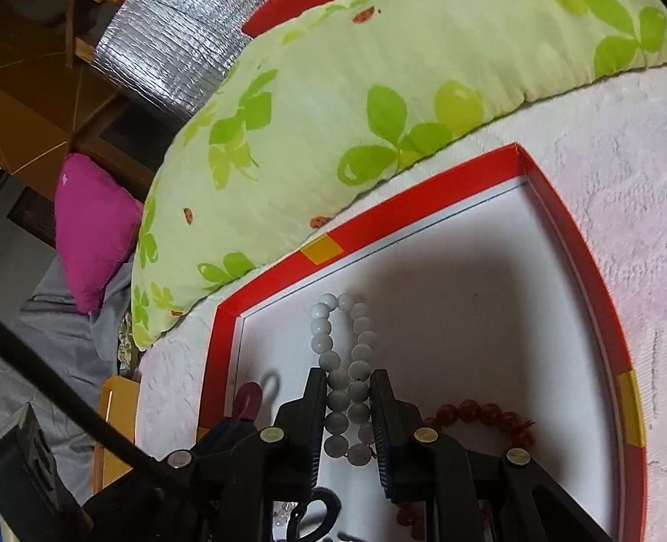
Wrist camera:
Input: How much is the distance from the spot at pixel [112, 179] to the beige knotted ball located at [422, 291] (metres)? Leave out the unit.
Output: not in this picture
Input: What is the distance between the camera and the spot at pixel [386, 59] (metres)? Leave out the unit.
Output: 0.165
Input: Find a pillow and give the pixel.
Output: [388, 73]
